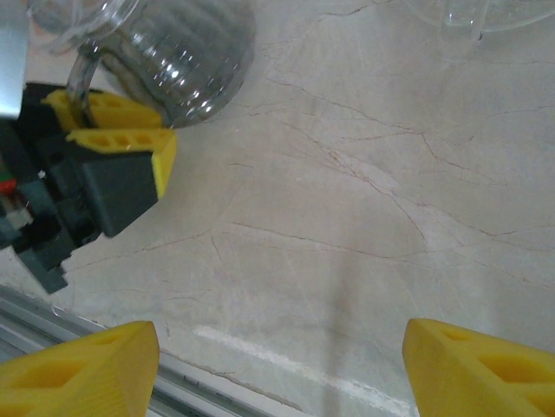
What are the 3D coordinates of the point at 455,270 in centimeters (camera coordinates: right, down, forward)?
(8.9, 3.0, 16.6)

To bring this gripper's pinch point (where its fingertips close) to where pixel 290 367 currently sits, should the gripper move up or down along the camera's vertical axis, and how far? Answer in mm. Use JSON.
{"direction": "down", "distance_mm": 54}

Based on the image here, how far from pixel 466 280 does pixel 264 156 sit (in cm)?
13.1

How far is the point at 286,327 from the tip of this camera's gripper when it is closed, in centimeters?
10.7

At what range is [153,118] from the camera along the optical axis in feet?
0.682

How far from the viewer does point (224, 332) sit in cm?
21.0

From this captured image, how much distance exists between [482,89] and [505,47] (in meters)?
0.023

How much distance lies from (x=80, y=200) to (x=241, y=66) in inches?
5.10

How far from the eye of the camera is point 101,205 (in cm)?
17.1

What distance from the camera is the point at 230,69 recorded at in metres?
0.214

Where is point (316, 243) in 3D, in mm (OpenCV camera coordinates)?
(25, 19, 195)

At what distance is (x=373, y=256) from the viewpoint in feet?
0.597

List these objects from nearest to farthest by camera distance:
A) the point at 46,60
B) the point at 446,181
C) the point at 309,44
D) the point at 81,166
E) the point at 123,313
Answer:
the point at 81,166, the point at 446,181, the point at 309,44, the point at 123,313, the point at 46,60

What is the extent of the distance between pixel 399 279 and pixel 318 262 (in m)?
0.044

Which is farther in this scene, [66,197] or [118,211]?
[118,211]

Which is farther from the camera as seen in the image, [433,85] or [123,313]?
[123,313]

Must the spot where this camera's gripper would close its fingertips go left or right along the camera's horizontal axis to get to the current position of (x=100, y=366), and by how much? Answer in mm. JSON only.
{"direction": "left", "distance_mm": 36}

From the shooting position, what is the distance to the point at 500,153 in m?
0.166

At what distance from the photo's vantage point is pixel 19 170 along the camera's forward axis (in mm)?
139

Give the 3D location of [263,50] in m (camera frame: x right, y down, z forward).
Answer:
(-0.007, -0.107, 0.229)

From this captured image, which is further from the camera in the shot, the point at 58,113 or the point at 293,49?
the point at 293,49

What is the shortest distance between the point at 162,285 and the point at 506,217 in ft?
0.676

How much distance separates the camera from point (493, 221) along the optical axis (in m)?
0.163

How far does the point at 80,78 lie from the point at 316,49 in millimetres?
137

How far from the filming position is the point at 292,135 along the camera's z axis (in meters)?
0.211

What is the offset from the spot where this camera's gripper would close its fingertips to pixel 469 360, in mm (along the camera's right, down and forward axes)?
(38, -5, -26)

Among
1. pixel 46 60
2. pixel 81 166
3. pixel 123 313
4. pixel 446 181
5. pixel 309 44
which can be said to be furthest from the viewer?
pixel 46 60
